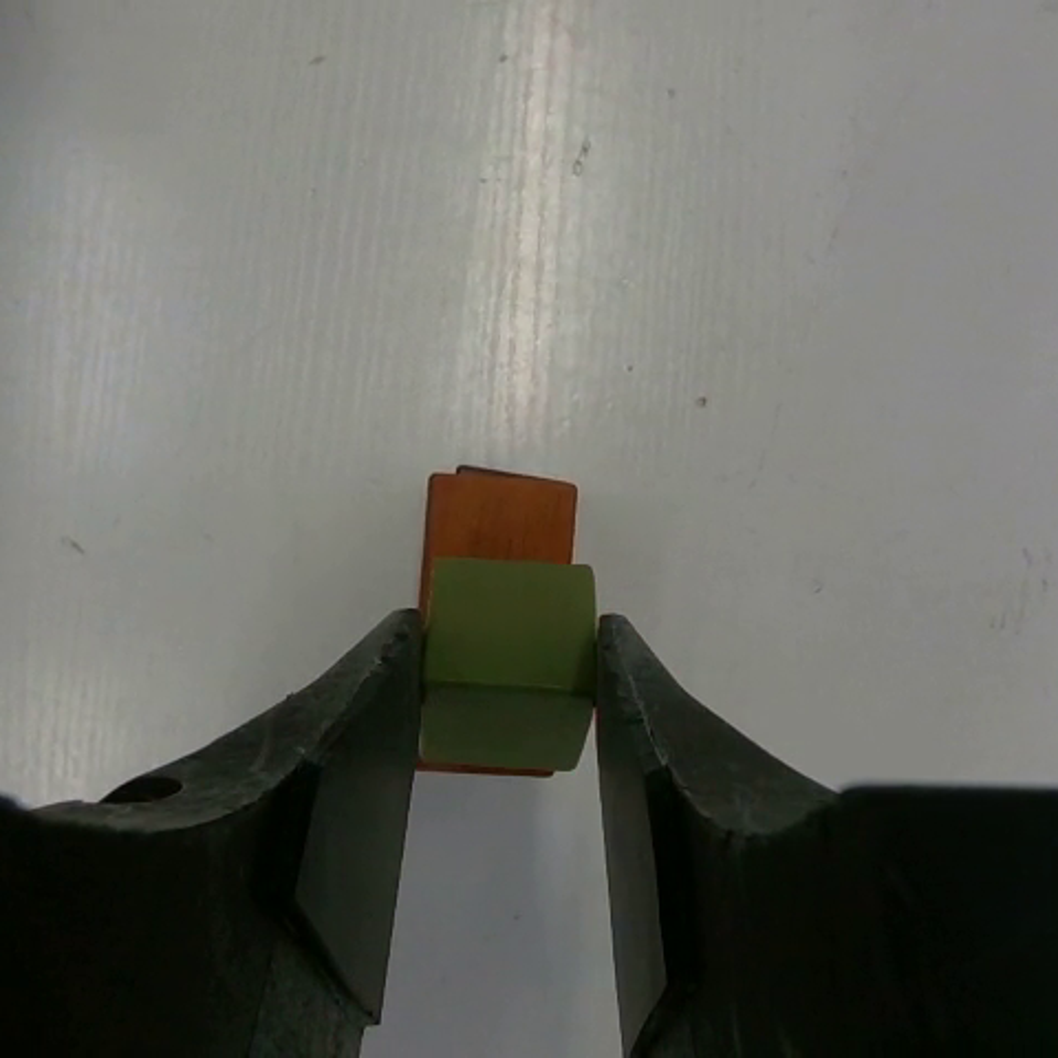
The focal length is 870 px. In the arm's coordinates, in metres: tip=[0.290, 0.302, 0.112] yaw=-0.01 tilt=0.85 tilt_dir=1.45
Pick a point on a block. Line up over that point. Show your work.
Block: at (510, 638)
Going straight down, the gripper lands at: (507, 633)
Error right in the image: about 0.000 m
Error up in the image: about -0.001 m
Image right, in the arm's axes = (cos(yaw), sin(yaw)) = (cos(-0.01), sin(-0.01)) = (1.000, -0.010)
Image up, in the arm's axes = (-sin(yaw), cos(yaw)) = (0.010, 1.000)
Move = error right * image right + error up * image up = 0.000 * (1.000, -0.010) + (-0.001) * (0.010, 1.000) = (0.000, -0.001) m
New position = tip + move = (0.290, 0.302) + (0.000, -0.001) = (0.290, 0.301) m
Distance to move = sqrt(0.000^2 + (-0.001)^2) = 0.001 m
Lined up already (within 0.02 m)? 0.001 < 0.02, so yes
